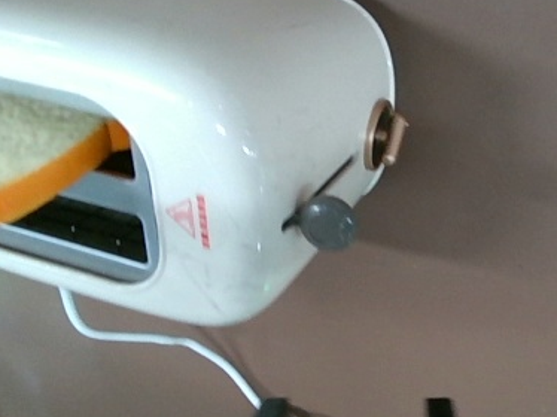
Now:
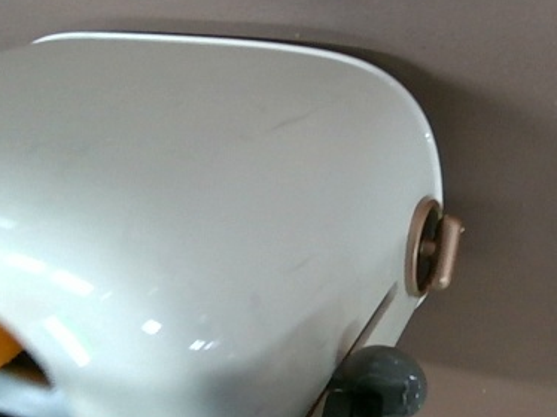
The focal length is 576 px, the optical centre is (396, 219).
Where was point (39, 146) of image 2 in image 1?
[137, 20]
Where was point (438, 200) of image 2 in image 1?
[391, 102]
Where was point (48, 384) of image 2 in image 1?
[132, 176]
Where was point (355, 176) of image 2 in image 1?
[336, 69]
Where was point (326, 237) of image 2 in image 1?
[317, 101]
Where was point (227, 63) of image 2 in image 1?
out of view
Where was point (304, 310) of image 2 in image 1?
[302, 140]
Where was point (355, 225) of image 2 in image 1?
[334, 100]
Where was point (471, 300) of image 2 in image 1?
[409, 190]
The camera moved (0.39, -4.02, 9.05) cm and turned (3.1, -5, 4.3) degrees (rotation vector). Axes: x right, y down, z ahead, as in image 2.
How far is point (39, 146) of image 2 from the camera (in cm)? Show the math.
Match in image 1: (137, 20)
Lens distortion: small
Without the rotation = (137, 20) rotated by (-3.1, 5, -4.3) degrees = (187, 78)
Shift in x = 187 - 39 = 148 px
Pixels from centre = 187 - 396 = -209 px
Depth = (focal length * move right - pixels from centre * move ahead) / shift = (576 * 0.39 - (-209) * 9.05) / 148 = (224.64 - (-1891.45)) / 148 = 2116.09 / 148 = 14.3 cm
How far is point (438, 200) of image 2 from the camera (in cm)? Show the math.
Match in image 1: (391, 102)
Lens distortion: small
Without the rotation = (391, 102) rotated by (-3.1, 5, -4.3) degrees = (434, 133)
Shift in y = 133 - 200 = -67 px
Pixels from centre = 133 - 219 = -86 px
Depth = (focal length * move down - pixels from centre * move ahead) / shift = (576 * (-4.02) - (-86) * 9.05) / (-67) = (-2315.52 - (-778.3)) / (-67) = -1537.22 / (-67) = 22.9 cm
